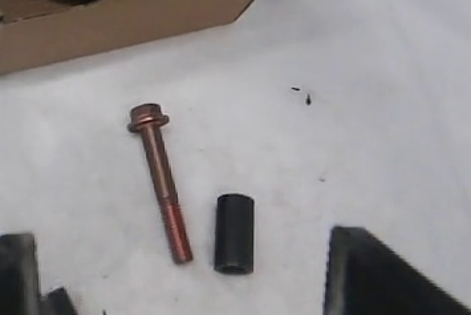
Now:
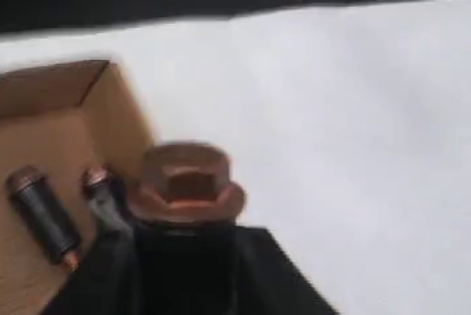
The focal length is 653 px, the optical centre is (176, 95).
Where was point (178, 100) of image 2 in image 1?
out of view
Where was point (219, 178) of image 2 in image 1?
moved
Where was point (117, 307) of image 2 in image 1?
on the gripper
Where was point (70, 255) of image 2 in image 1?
out of view
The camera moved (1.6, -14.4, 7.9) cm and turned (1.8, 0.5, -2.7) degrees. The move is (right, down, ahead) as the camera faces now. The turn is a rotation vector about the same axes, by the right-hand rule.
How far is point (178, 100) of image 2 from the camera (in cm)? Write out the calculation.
Same point in image 1: out of view, so can't triangulate
Depth by eye ~ 33.1 cm
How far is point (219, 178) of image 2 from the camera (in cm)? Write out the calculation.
Same point in image 1: it moved, so can't triangulate
Depth by eye ~ 10.3 cm
